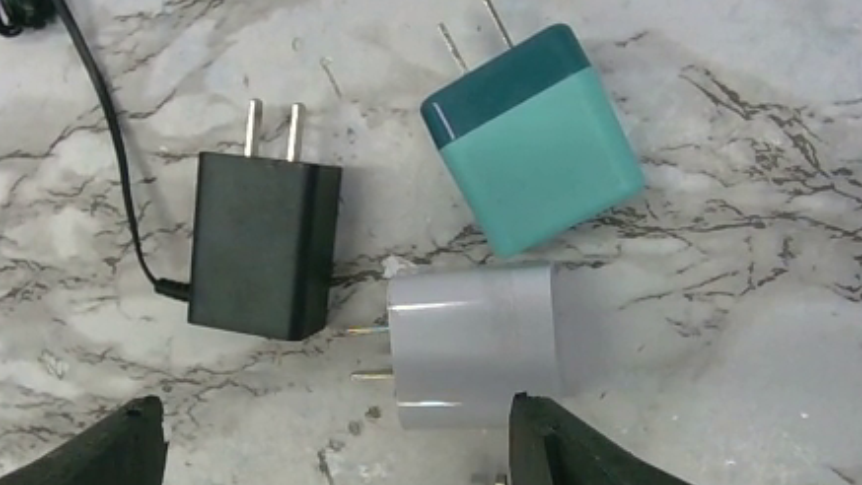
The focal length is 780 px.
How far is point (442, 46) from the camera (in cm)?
21.2
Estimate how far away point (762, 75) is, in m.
0.19
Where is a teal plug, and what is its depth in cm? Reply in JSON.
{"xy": [529, 137], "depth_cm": 18.4}
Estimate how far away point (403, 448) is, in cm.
23.3
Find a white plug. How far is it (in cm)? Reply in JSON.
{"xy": [472, 330], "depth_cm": 19.4}
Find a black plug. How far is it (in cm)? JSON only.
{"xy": [267, 211], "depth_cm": 20.6}
